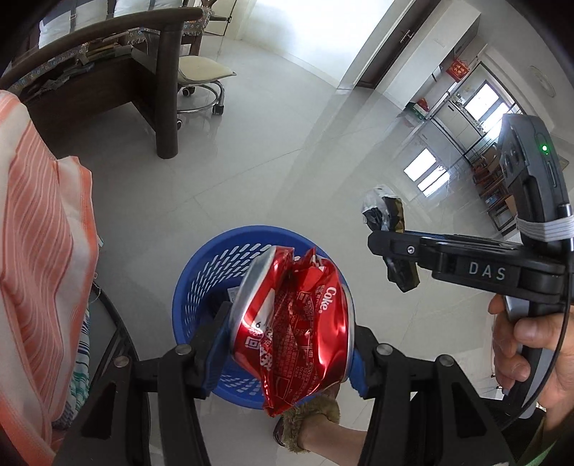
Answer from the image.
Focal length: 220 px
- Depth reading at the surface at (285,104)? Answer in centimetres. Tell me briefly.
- Depth: 102.8 cm.
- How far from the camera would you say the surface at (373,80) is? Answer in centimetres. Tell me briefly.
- The depth is 200.1 cm.
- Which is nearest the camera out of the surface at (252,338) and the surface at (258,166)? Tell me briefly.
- The surface at (252,338), it seems.
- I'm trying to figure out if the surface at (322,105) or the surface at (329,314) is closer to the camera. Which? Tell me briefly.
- That's the surface at (329,314).
